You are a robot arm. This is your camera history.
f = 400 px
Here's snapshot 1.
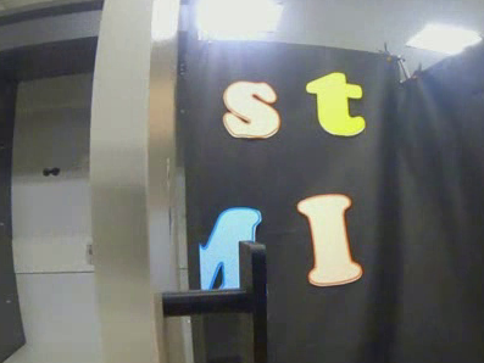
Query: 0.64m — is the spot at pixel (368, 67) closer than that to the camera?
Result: no
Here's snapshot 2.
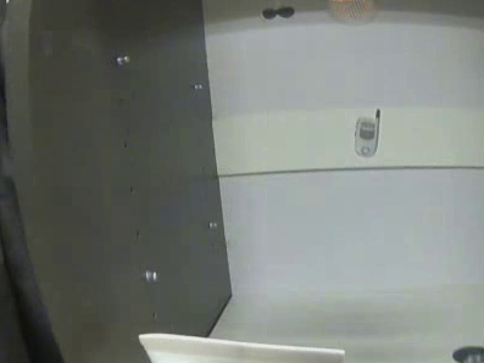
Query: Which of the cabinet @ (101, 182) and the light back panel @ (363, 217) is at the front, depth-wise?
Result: the cabinet
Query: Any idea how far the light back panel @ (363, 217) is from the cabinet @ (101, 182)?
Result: 0.30m
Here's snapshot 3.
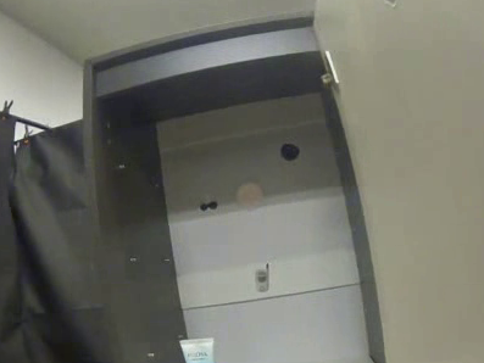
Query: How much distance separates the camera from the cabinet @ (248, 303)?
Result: 0.72m
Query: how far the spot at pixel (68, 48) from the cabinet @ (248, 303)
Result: 2.50m
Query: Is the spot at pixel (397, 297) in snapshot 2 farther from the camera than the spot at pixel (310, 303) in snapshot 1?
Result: no
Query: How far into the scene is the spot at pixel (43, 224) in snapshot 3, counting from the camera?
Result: 1.18m
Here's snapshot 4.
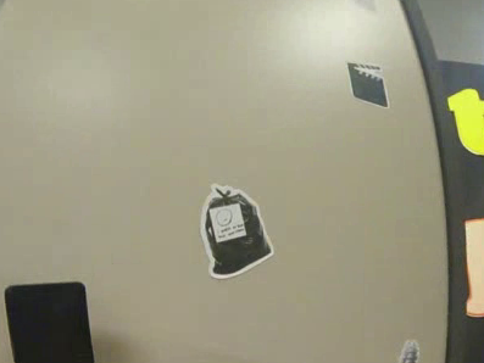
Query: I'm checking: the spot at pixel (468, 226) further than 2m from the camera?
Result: no
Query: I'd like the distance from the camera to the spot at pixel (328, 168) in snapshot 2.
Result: 0.43m
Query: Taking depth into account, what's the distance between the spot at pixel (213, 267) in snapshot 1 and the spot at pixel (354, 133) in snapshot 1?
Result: 0.69m
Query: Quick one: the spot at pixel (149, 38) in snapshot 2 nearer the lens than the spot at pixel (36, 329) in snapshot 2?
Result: yes
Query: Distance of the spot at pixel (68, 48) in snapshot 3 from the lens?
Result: 2.44m
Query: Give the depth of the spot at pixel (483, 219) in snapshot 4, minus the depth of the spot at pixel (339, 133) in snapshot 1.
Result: -0.30m
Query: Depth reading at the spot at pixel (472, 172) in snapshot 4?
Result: 1.08m
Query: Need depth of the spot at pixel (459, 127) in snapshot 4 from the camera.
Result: 1.14m
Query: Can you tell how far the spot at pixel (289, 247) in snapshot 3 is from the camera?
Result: 0.74m
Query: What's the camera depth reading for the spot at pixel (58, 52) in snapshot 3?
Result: 2.36m
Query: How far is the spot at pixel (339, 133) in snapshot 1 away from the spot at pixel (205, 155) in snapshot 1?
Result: 0.45m
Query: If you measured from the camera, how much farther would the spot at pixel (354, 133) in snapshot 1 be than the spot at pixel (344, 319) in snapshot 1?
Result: 0.20m
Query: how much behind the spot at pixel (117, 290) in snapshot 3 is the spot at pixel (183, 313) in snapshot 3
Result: 0.23m
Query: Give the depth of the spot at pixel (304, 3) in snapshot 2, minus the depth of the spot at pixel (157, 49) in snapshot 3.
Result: -0.17m
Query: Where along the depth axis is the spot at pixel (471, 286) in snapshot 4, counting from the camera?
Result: 0.94m
